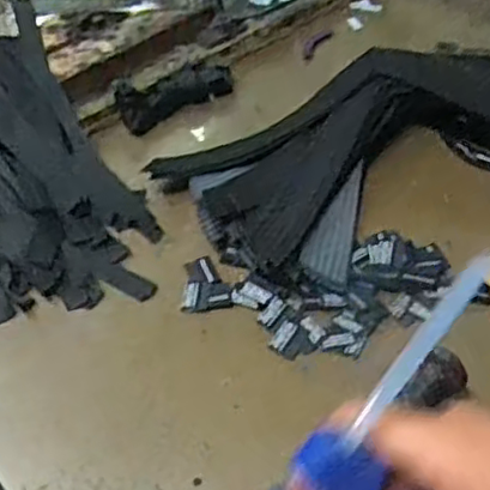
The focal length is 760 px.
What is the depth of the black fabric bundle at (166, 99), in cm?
62.7
